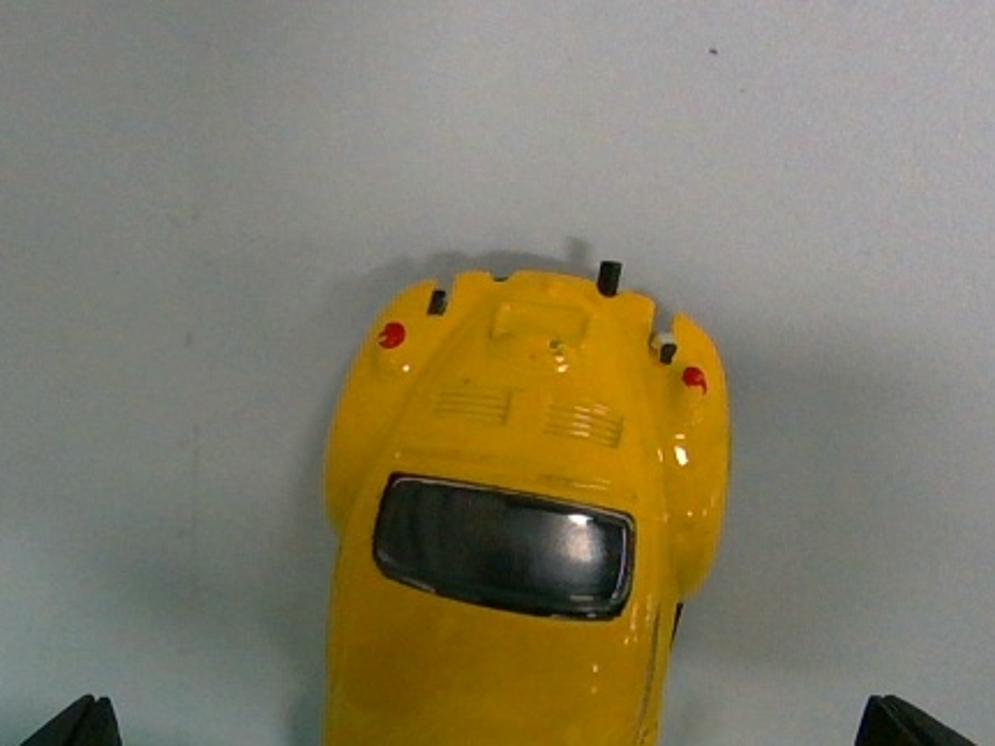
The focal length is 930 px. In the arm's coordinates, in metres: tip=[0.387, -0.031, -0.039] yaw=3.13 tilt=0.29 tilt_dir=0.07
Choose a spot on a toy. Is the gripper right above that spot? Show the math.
Toy: at (525, 472)
Spot straight below the gripper: (469, 703)
Error right in the picture: about 0.003 m
Error up in the picture: about 0.027 m
Picture right, in the arm's axes = (cos(yaw), sin(yaw)) = (cos(3.13), sin(3.13)) = (-1.000, 0.012)
Picture up, in the arm's axes = (-sin(yaw), cos(yaw)) = (-0.012, -1.000)
Move = error right * picture right + error up * picture up = 0.003 * (-1.000, 0.012) + 0.027 * (-0.012, -1.000) = (-0.003, -0.027) m
New position = tip + move = (0.387, -0.031) + (-0.003, -0.027) = (0.384, -0.058) m
Distance to move = sqrt((-0.003)^2 + (-0.027)^2) = 0.027 m
Lined up (within 0.02 m)? 0.027 >= 0.02, so no
